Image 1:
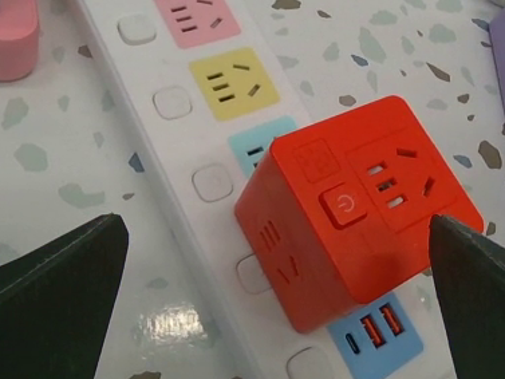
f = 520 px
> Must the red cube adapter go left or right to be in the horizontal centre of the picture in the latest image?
left
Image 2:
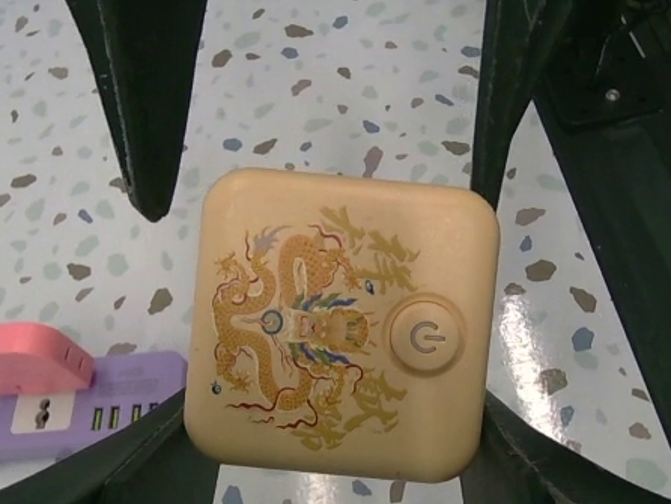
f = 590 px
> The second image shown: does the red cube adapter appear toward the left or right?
left
